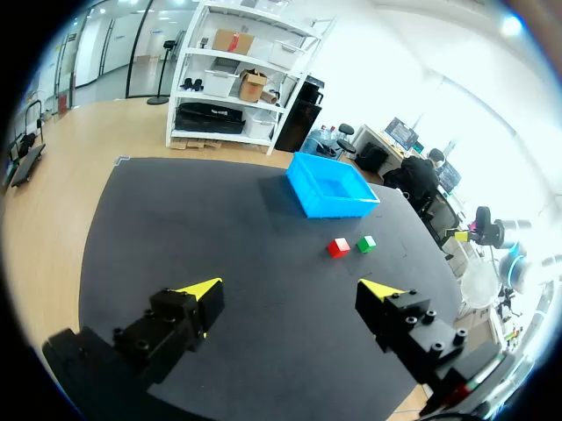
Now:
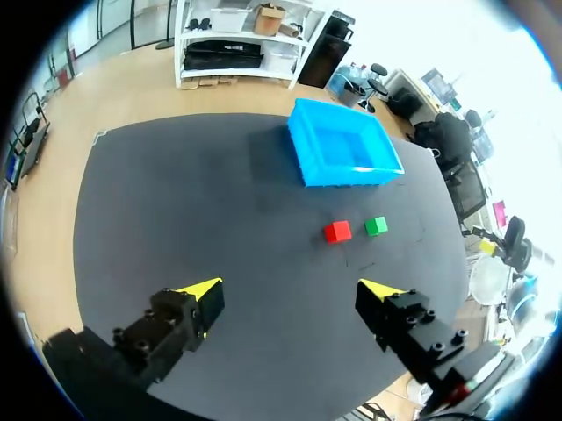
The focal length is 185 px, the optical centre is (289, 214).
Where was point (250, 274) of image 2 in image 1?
[276, 280]
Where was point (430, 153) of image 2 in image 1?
[400, 193]
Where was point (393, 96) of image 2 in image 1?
[361, 152]
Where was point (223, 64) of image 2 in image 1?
[210, 127]
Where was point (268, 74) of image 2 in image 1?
[248, 140]
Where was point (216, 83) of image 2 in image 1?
[202, 146]
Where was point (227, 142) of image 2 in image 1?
[243, 183]
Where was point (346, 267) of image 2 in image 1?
[348, 275]
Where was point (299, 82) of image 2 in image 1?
[275, 148]
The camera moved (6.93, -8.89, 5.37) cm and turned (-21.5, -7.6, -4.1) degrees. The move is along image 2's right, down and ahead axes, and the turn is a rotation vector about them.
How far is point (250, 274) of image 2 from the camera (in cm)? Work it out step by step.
Same point in image 1: (276, 280)
Lens distortion: small
Corrected for the turn = (276, 280) rotated by (21.5, 7.6, 4.1) degrees = (299, 208)
Disparity in y = 208 − 274 = -66 px
Pixels from centre = 208 − 214 = -6 px
Depth = (focal length × move down − pixels from centre × move ahead) / disparity = (185 × (-8.89) − (-6) × 5.37) / (-66) = (-1644.65 − (-32.22)) / (-66) = -1612.43 / (-66) = 24.4 cm
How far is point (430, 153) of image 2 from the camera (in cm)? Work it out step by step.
Same point in image 1: (400, 193)
Lens distortion: too large to triangulate
Estimated depth ≈ 63.4 cm
